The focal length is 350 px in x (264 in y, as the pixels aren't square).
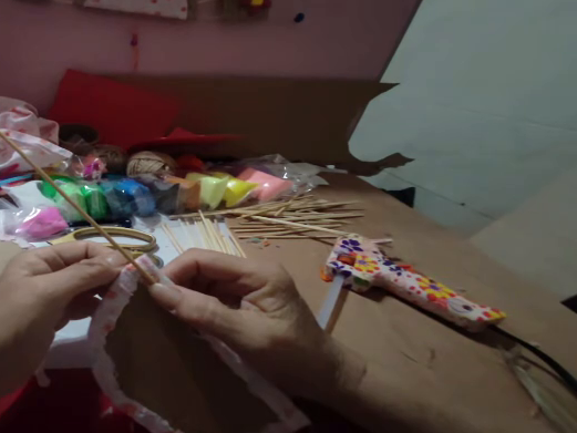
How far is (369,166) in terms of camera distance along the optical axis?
0.810 meters

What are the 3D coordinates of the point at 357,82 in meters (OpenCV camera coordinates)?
(0.108, -0.295, 0.670)

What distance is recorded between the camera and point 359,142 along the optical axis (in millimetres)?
2022

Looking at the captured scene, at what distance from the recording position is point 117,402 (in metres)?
0.188

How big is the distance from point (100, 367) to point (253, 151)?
0.537 m

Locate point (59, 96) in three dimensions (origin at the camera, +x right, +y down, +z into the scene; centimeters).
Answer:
(-31.9, -24.5, 43.6)

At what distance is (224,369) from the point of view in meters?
0.213

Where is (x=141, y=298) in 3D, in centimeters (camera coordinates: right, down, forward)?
(-7.6, 6.4, 19.3)

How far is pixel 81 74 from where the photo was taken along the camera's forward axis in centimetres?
42.5

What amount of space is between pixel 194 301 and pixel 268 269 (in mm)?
48

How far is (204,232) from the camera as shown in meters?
0.410

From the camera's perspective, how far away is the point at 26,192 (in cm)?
33.2

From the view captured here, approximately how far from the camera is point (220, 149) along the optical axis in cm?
60.7

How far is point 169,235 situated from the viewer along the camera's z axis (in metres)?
0.389
